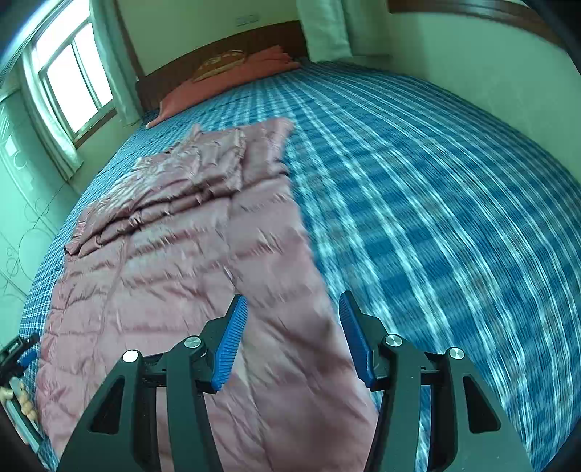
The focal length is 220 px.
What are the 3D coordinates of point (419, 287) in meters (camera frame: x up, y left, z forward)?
(-0.034, -0.091, 0.138)

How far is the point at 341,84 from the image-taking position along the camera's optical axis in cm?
52.4

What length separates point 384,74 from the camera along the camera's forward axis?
1.818 feet

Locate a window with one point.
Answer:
(73,84)

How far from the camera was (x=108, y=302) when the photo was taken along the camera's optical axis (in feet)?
0.544

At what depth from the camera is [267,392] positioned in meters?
0.102

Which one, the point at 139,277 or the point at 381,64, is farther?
the point at 381,64

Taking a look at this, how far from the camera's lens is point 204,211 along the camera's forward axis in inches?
9.09

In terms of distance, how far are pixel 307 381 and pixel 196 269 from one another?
0.131 meters

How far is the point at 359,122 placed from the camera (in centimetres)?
31.9

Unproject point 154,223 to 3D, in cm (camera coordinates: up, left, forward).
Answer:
(2.1, 17.7, 24.3)

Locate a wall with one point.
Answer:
[490, 73]

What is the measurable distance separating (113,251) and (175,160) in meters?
0.189

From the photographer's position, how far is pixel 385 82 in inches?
18.80

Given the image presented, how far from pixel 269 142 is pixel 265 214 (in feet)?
0.425

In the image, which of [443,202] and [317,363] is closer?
[317,363]

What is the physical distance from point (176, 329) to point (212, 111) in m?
0.769

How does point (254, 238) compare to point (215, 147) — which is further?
point (215, 147)

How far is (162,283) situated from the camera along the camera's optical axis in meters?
0.179
